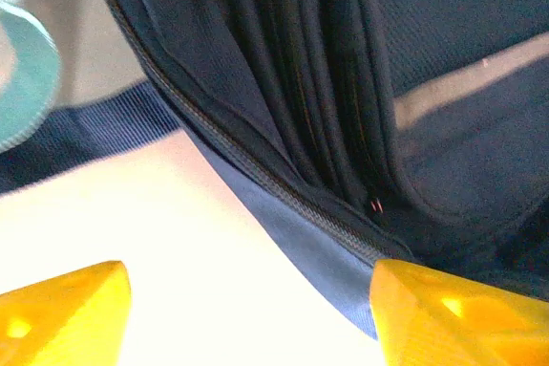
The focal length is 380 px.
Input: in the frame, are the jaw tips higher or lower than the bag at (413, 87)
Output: Lower
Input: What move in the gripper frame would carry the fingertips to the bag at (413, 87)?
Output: Right: 6.6 centimeters, up: 2.6 centimeters, forward: 7.5 centimeters
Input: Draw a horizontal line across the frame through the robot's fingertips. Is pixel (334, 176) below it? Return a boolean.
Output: False
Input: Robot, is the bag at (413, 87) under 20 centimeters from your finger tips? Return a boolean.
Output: True
